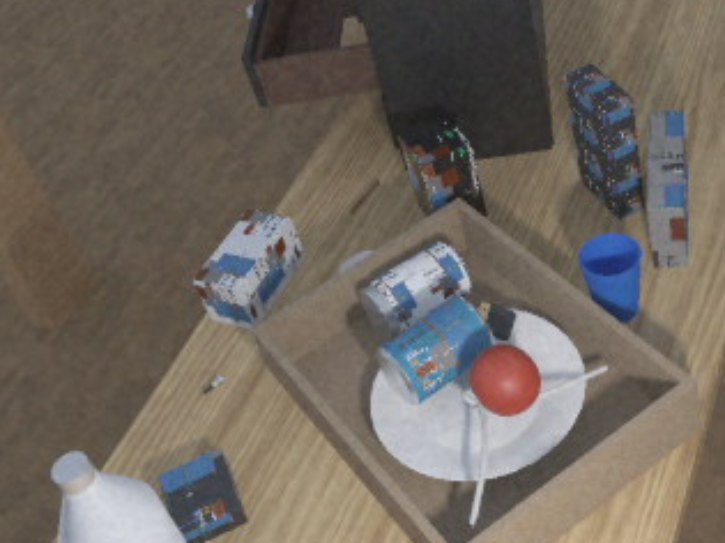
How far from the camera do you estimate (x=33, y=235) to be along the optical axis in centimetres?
264.7

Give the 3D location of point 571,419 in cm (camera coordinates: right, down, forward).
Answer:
(21.5, 15.2, 116.6)

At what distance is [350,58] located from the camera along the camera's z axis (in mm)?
1468

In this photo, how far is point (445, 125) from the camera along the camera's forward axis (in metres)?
1.407

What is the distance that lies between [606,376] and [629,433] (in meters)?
0.151

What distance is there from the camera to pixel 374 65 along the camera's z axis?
147.3cm

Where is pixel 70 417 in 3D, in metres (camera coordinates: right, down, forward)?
(-0.646, 0.322, 2.556)

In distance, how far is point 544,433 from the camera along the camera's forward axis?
117.6 cm

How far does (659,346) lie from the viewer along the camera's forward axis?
4.061 ft

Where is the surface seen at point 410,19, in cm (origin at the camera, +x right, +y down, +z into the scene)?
(6.0, -31.2, 138.6)

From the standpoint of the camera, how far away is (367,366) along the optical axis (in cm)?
132.0

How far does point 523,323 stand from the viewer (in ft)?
4.198

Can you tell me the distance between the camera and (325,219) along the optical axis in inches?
60.16
